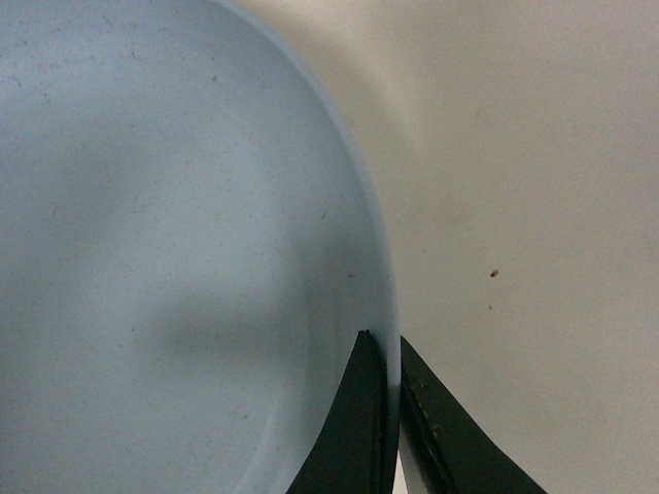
the light blue plate near (x=175, y=257) camera depth:
12.3 cm
distance camera to the spot at pixel (x=455, y=191):
13.6 cm
distance from the spot at pixel (x=116, y=321) to the light blue plate near (x=175, y=257):
2.7 cm
the spot at pixel (x=630, y=263) observed depth:
13.0 cm
the spot at pixel (x=73, y=339) camera distance:
12.5 cm
the spot at pixel (x=116, y=321) camera distance:
12.3 cm
